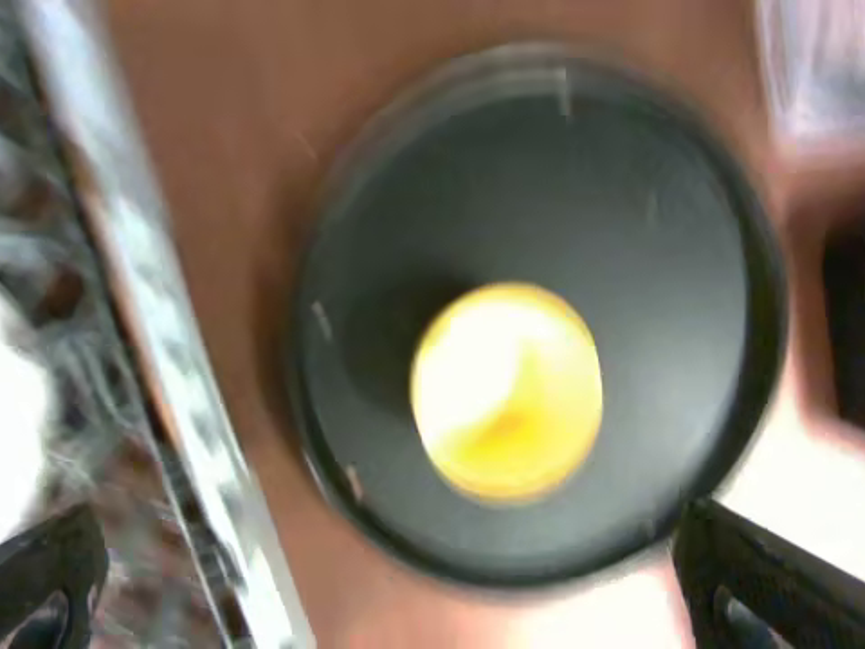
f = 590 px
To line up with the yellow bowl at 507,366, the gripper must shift right.
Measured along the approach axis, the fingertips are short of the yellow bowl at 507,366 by 268 mm.
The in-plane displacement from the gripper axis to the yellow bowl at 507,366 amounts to 75 mm right and 124 mm down.
